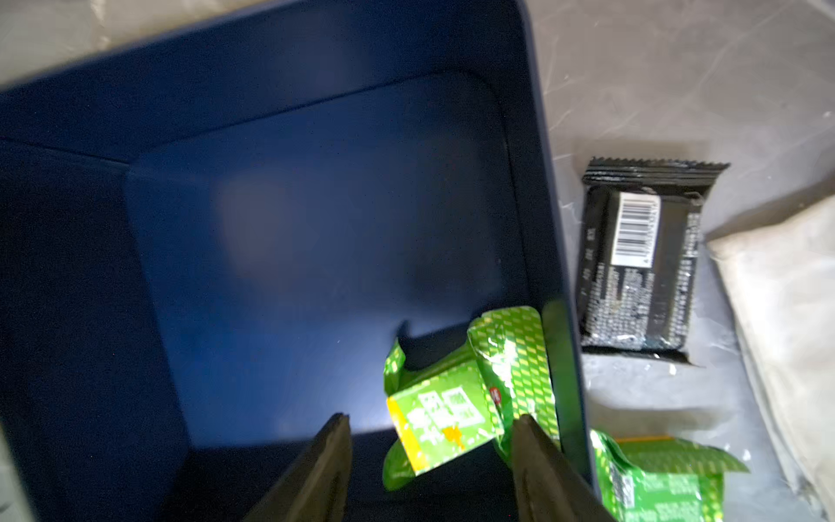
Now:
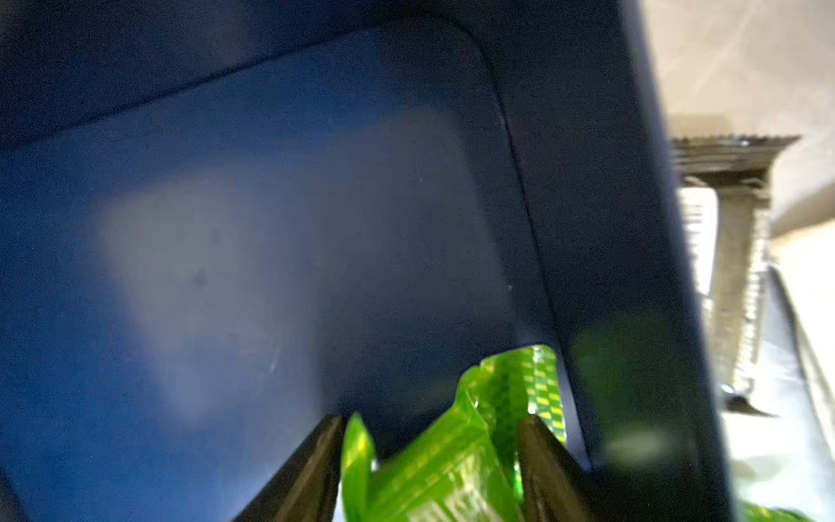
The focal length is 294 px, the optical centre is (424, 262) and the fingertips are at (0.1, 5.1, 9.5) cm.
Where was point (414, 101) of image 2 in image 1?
[448, 127]
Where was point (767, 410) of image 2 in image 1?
[695, 362]
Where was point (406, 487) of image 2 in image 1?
[420, 380]
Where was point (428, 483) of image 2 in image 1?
[433, 380]
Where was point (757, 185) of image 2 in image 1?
[694, 196]
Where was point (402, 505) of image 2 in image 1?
[415, 388]
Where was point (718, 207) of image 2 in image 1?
[660, 209]
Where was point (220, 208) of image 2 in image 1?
[310, 187]
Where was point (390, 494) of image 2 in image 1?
[412, 380]
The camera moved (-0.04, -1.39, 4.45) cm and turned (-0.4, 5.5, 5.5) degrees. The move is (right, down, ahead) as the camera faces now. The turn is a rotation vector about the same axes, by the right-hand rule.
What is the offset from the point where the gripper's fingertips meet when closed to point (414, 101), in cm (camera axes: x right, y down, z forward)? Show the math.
In image 1: (448, 127)
Lens distortion: small, but non-square pixels can throw off triangulation
Depth by eye: about 8.7 cm
Right of the camera: about -0.3 cm
Down from the camera: about -4.5 cm
From the fingertips = (right, down, depth) - fingertips = (-0.3, -4.5, 8.7) - (0.1, 5.1, 9.5) = (-0.4, -9.6, -0.8) cm
Would the fingertips close on that exact spot? no
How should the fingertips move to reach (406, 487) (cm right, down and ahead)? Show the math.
In image 1: (420, 380)
Lens distortion: small
Corrected for the turn = (420, 380) rotated by (0.4, -5.5, -5.5) degrees = (403, 379)
Disparity in y = 379 - 487 = -108 px
Pixels from centre = 379 - 262 = 117 px
Depth = (focal length * move down - pixels from centre * move ahead) / disparity = (294 * (-1.39) - 117 * 4.45) / (-108) = (-408.66 - 520.65) / (-108) = -929.31 / (-108) = 8.6 cm
Right of the camera: about -0.5 cm
Down from the camera: about 6.2 cm
From the fingertips = (right, down, depth) - fingertips = (-0.5, 6.2, 8.6) - (0.1, 5.1, 9.5) = (-0.6, 1.1, -0.9) cm
Would the fingertips close on that exact spot? yes
